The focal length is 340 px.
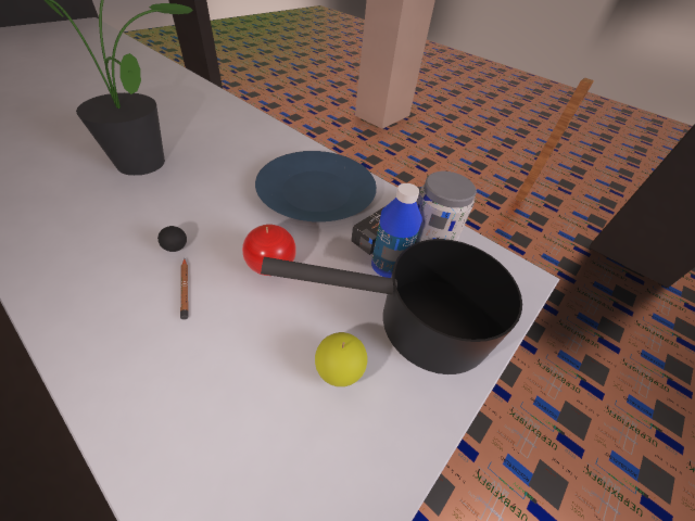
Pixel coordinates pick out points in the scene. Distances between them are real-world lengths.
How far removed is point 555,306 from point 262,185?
5.101 ft

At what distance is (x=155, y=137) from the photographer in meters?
0.67

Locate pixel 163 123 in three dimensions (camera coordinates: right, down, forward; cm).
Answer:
(-46.5, -34.7, 84.7)

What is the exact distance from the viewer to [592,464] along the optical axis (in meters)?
1.16

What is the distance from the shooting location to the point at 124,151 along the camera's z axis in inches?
25.31

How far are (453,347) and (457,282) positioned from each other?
0.562 feet

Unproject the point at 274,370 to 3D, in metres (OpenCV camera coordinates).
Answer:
(-0.096, 0.144, 0.440)

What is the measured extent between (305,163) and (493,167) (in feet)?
6.91

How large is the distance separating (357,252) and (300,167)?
0.900ft

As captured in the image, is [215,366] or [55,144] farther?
[55,144]

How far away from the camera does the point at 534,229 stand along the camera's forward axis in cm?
200.7

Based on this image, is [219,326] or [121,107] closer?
[219,326]

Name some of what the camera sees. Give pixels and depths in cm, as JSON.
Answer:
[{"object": "pen", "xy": [184, 291], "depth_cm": 49.9}, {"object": "jar", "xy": [444, 205], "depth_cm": 47.8}, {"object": "bottle", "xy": [396, 229], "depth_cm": 48.4}, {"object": "plate", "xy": [315, 186], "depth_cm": 71.4}]

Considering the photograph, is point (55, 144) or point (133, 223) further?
point (55, 144)

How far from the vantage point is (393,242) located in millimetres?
503

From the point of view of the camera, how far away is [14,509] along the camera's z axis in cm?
49.0

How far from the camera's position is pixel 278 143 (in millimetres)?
826

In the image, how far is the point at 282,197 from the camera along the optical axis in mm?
678
